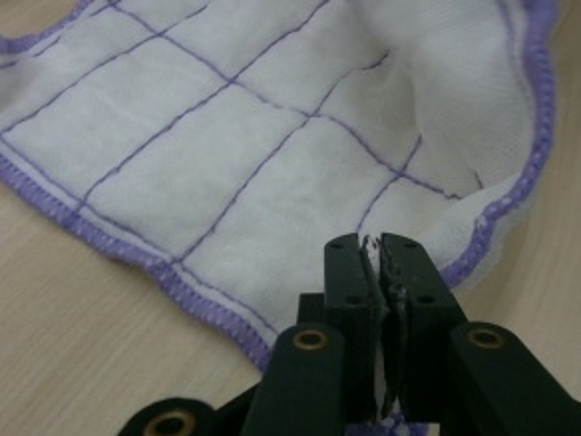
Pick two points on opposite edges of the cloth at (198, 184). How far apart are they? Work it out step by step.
True size ≈ 17.6 cm
Opposite edges: (6, 184), (534, 184)
Apparent size = 534 - 6 = 528 px
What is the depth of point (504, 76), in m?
0.144
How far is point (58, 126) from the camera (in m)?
0.164
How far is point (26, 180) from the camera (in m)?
0.150
